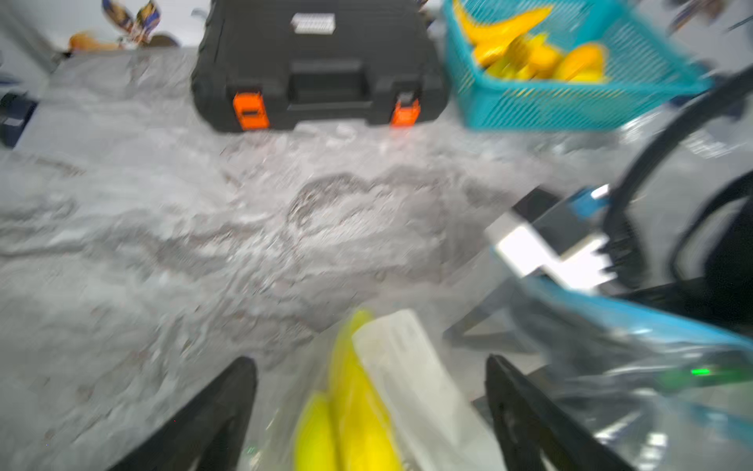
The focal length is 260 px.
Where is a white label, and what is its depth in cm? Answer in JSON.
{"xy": [310, 23], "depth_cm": 42.2}
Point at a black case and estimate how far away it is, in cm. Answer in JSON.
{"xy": [367, 67], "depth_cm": 38.1}
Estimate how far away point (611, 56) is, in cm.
49.0
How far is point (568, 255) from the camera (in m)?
0.157
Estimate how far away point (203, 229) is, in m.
0.331
